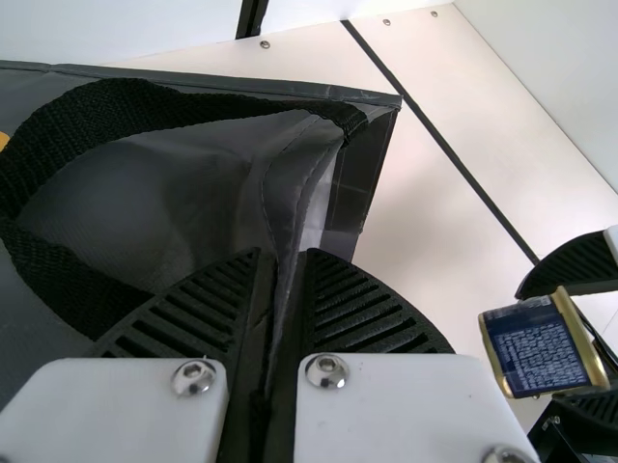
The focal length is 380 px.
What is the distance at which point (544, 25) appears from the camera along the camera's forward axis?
65.7cm

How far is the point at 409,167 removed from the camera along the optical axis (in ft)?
1.686

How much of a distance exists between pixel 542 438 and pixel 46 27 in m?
0.672

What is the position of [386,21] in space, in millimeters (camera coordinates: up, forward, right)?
(353, 646, 134)

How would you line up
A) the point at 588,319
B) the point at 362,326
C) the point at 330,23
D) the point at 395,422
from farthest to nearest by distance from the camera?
the point at 330,23 > the point at 588,319 > the point at 362,326 > the point at 395,422

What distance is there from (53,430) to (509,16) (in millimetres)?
867

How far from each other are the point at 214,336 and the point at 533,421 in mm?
472

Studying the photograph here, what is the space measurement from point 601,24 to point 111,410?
81.2 centimetres

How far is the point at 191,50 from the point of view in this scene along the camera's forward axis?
1.541 feet

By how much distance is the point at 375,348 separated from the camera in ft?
0.271

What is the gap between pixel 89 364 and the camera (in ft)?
0.238

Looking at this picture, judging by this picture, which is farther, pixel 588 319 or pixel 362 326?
pixel 588 319

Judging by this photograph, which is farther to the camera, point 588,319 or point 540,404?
point 588,319

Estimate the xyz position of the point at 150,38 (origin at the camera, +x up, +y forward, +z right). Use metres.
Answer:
(0.216, 0.429, -0.183)

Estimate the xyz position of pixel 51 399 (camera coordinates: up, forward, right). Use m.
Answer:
(-0.031, 0.065, -0.045)

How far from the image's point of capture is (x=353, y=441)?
0.060 meters

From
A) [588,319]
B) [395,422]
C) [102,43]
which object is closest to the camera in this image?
[395,422]

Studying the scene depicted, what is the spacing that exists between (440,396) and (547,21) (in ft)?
2.640

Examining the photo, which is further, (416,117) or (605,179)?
(605,179)

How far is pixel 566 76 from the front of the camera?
660 millimetres

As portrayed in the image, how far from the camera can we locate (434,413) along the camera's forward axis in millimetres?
64

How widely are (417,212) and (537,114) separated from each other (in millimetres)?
397

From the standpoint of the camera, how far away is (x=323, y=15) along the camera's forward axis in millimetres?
571
